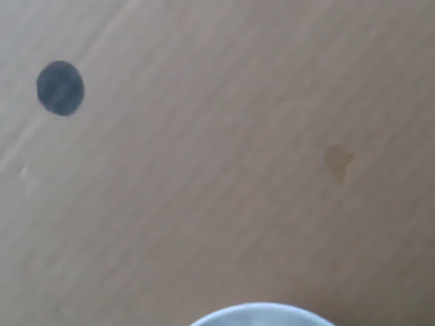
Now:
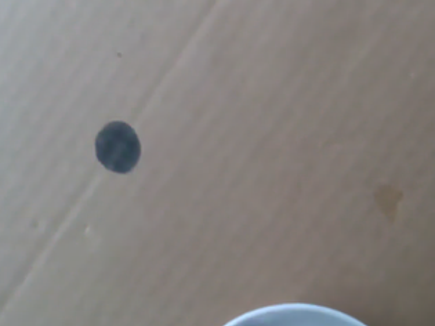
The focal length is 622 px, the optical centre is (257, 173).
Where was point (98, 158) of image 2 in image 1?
[39, 98]
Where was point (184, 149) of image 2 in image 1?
[130, 96]
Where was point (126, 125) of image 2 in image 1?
[70, 65]
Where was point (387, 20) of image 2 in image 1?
out of view
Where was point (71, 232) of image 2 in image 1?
[7, 174]
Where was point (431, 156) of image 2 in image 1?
[384, 120]
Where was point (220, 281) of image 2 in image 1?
[159, 234]
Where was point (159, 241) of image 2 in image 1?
[98, 189]
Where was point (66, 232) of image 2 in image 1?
[2, 174]
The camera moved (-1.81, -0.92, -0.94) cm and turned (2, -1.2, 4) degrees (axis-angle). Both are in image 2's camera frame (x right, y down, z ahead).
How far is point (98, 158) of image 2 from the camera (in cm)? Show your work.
In image 1: (39, 98)
Lens distortion: small
Without the rotation = (39, 98) rotated by (-2, 1.2, -4) degrees = (50, 135)
Shift in x = 50 - 98 = -48 px
Pixels from centre = 50 - 257 = -207 px
Depth = (focal length × move right - pixels from centre × move ahead) / shift = (622 × (-1.81) - (-207) × (-0.94)) / (-48) = (-1125.82 - 194.58) / (-48) = -1320.4 / (-48) = 27.5 cm
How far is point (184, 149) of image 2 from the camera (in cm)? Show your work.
In image 1: (130, 96)
Lens distortion: small
Without the rotation = (130, 96) rotated by (-2, 1.2, -4) degrees = (140, 127)
Shift in x = 140 - 184 = -44 px
Pixels from centre = 140 - 257 = -117 px
Depth = (focal length × move right - pixels from centre × move ahead) / shift = (622 × (-1.81) - (-117) × (-0.94)) / (-44) = (-1125.82 - 109.98) / (-44) = -1235.8 / (-44) = 28.1 cm
